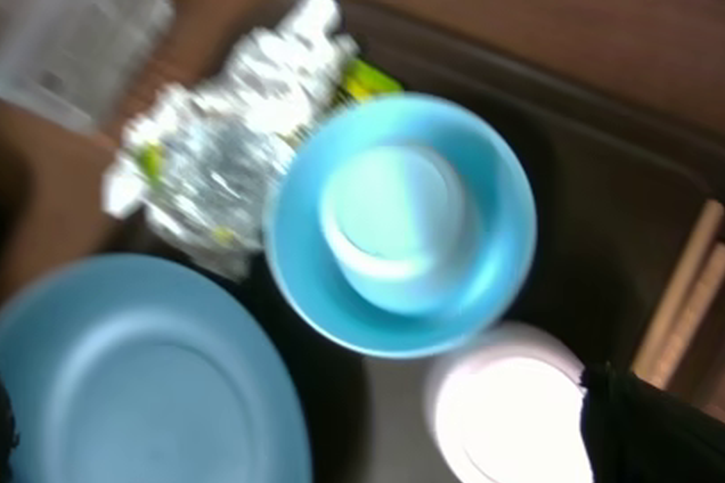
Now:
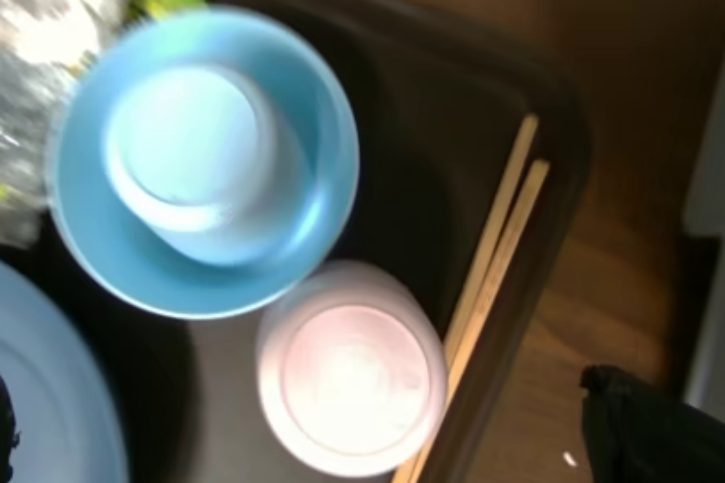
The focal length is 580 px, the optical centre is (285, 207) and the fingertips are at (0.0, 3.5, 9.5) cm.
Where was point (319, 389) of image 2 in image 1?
[490, 429]
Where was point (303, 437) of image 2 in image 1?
[475, 470]
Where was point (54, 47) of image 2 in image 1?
[273, 119]
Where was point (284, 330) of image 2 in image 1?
[456, 376]
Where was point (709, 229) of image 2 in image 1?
out of view
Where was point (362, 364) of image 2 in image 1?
[532, 413]
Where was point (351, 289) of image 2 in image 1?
[523, 346]
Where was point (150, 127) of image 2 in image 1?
[358, 191]
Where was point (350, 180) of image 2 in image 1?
[525, 251]
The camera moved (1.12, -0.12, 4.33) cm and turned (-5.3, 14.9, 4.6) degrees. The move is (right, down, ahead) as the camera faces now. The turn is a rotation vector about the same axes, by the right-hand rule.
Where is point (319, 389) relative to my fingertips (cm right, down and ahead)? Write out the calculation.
Match in image 1: (490, 429)
Lens distortion: small
Corrected for the turn = (490, 429) rotated by (5.3, -14.9, -4.6) degrees = (341, 349)
Parallax in y = 349 - 389 = -40 px
Pixels from centre = 349 - 207 = 142 px
Depth = (focal length * move down - pixels from centre * move ahead) / parallax = (580 * (-0.12) - 142 * 4.33) / (-40) = (-69.6 - 614.86) / (-40) = -684.46 / (-40) = 17.1 cm
Right of the camera = (x - centre x) * depth / focal length = (319 - 285) * 17.1 / 580 = 1.0 cm
Down from the camera = (y - centre y) * depth / focal length = (389 - 207) * 17.1 / 580 = 5.4 cm
From the fingertips = (right, down, depth) - fingertips = (1.0, 5.4, 17.1) - (0.0, 3.5, 9.5) = (1.0, 1.9, 7.6) cm
Is that point where the fingertips would close? no
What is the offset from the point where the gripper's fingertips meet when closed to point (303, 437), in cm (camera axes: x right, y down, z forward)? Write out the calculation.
Match in image 1: (475, 470)
Lens distortion: small
Corrected for the turn = (475, 470) rotated by (5.3, -14.9, -4.6) degrees = (331, 387)
Parallax in y = 387 - 437 = -50 px
Pixels from centre = 387 - 207 = 180 px
Depth = (focal length * move down - pixels from centre * move ahead) / parallax = (580 * (-0.12) - 180 * 4.33) / (-50) = (-69.6 - 779.4) / (-50) = -849 / (-50) = 17.0 cm
Right of the camera = (x - centre x) * depth / focal length = (303 - 285) * 17.0 / 580 = 0.5 cm
Down from the camera = (y - centre y) * depth / focal length = (437 - 207) * 17.0 / 580 = 6.7 cm
From the fingertips = (right, down, depth) - fingertips = (0.5, 6.7, 17.0) - (0.0, 3.5, 9.5) = (0.5, 3.2, 7.5) cm
Is that point where the fingertips would close? no
